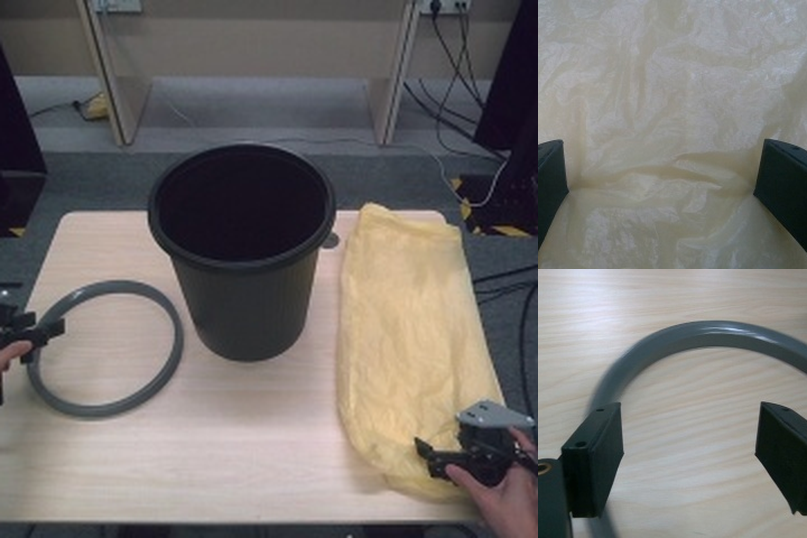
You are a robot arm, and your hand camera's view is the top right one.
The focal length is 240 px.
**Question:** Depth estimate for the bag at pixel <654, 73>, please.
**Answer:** 5.3 in

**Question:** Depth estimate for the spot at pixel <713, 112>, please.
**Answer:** 4.3 in

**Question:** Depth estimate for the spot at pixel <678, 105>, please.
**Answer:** 4.4 in

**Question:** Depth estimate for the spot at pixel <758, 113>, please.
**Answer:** 4.3 in

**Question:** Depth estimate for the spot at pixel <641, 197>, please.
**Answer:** 3.6 in

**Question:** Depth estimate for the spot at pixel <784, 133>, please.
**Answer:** 4.2 in

